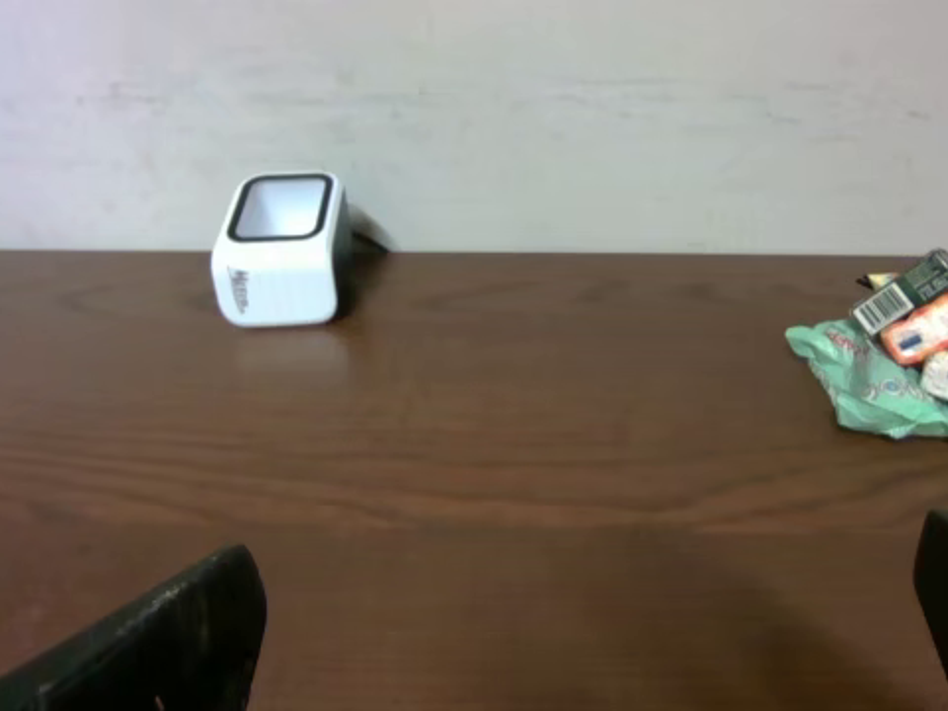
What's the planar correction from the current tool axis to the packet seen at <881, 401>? Right by 177 millimetres, down by 107 millimetres
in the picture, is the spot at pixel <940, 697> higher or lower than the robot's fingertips Lower
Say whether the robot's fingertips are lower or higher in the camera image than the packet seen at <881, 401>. Lower
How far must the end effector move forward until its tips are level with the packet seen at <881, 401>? 252 millimetres
